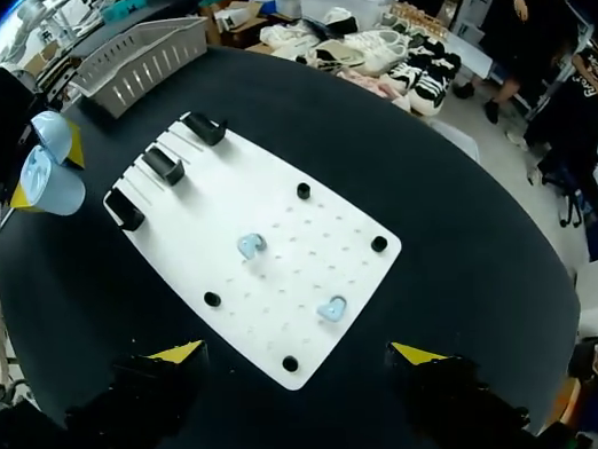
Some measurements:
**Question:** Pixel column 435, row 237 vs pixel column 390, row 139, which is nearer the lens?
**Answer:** pixel column 435, row 237

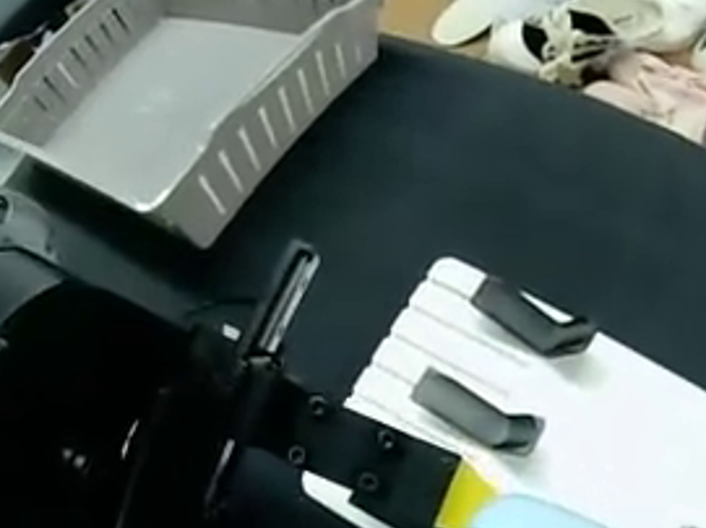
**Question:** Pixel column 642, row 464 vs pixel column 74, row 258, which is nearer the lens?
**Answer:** pixel column 642, row 464

